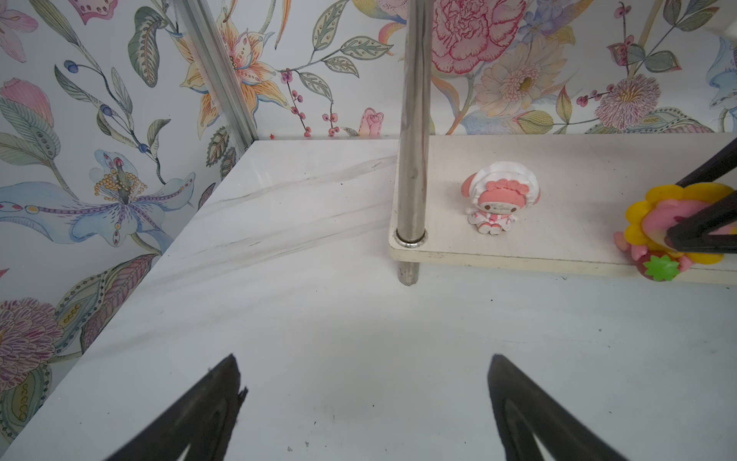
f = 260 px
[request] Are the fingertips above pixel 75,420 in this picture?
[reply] Yes.
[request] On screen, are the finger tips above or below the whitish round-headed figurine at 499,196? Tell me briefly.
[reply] The finger tips appear below the whitish round-headed figurine at 499,196 in the image.
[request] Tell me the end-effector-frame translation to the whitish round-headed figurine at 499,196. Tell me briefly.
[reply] Shift 107 mm right, 14 mm up and 129 mm forward.
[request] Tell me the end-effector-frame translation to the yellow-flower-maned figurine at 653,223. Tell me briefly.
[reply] Shift 202 mm right, 7 mm up and 98 mm forward.
